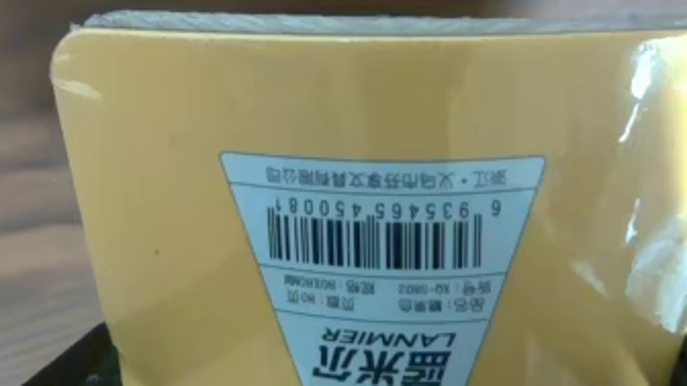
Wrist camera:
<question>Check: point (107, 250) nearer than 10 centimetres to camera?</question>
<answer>Yes.</answer>
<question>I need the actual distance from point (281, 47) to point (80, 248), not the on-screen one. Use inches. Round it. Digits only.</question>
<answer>4</answer>
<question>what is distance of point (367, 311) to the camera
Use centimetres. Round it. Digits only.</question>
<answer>7</answer>
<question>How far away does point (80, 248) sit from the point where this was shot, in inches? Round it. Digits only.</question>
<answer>5</answer>
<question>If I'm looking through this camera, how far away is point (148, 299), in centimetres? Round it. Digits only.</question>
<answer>8</answer>
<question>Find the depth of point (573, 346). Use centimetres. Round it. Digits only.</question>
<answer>7</answer>
